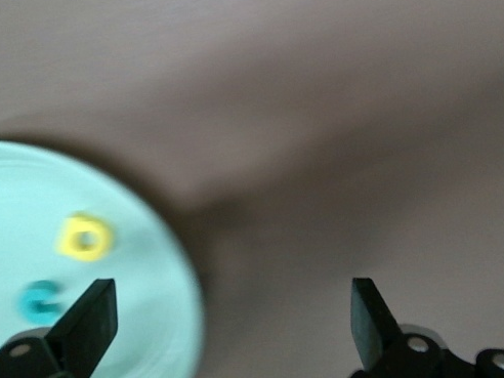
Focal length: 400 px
Query: Homework: in the wrist camera image, how far above or below the gripper axis is the pale mint-green plate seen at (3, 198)? Measure in inches. Answer in JSON. Use signs: + is up.
Result: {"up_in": 1.0}
Query: I'm aiming for the pale mint-green plate: left or right from here? Answer in JSON.
Result: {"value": "left"}
